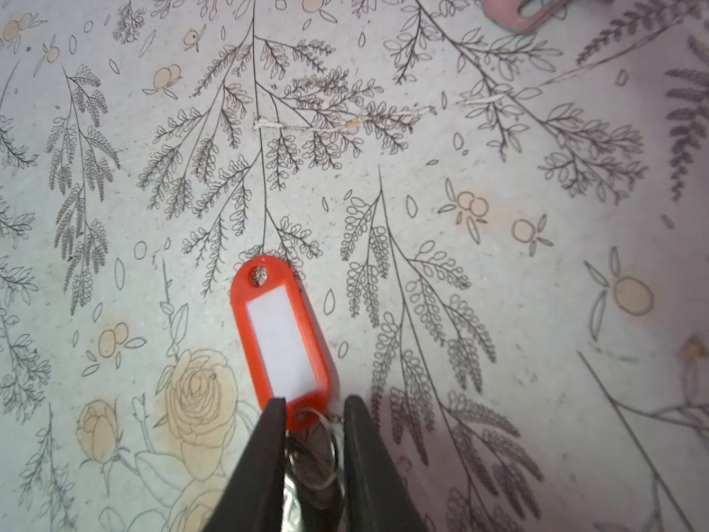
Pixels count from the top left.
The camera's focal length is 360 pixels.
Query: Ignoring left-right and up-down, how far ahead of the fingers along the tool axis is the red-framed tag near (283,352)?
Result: 1.6 cm ahead.
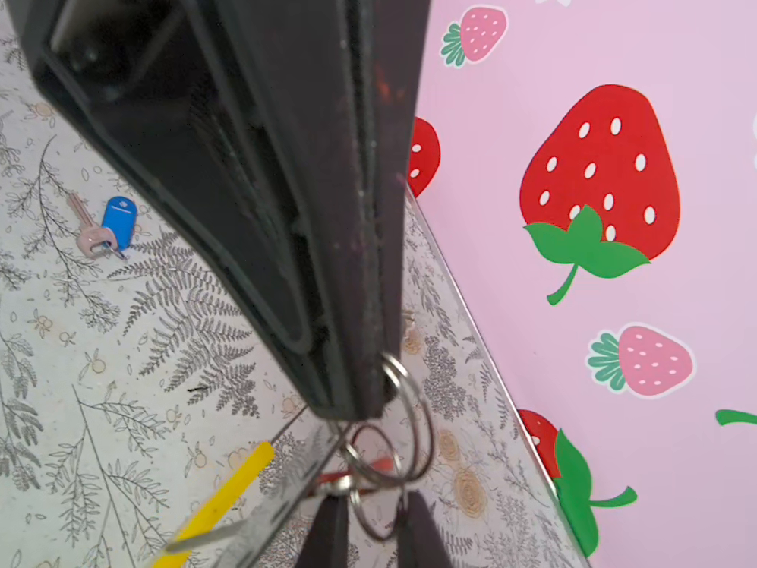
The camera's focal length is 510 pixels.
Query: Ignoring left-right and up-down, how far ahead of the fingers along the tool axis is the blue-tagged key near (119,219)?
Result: 30.0 cm ahead.
